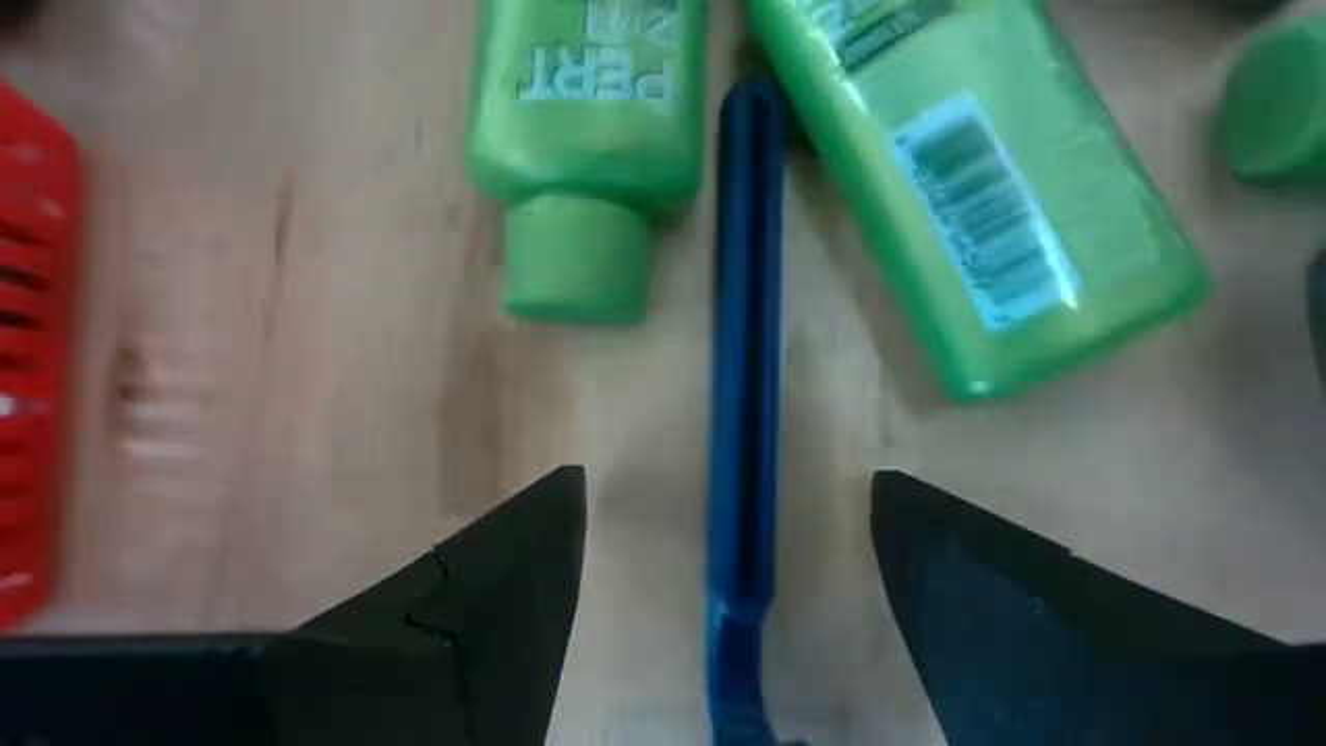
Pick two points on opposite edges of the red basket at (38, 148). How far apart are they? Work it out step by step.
Physical size ≈ 8.6 cm
Opposite edges: (40, 110), (40, 606)
Size in the image = 606 − 110 = 496 px
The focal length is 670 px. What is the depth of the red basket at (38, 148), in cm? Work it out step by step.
Depth = focal length × physical size / size in the image = 670 × 8.6 / 496 = 11.6 cm
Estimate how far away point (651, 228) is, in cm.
10.5
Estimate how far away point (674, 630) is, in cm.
11.3
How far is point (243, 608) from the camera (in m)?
0.119
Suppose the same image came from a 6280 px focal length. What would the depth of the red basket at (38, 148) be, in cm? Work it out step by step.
Depth = focal length × physical size / size in the image = 6280 × 8.6 / 496 = 108.9 cm
